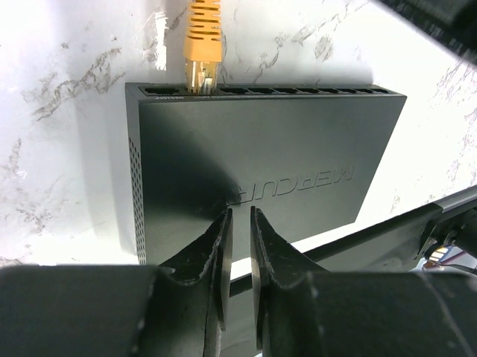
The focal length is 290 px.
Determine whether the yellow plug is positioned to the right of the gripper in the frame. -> No
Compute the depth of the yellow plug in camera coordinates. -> Approx. 11.0 centimetres
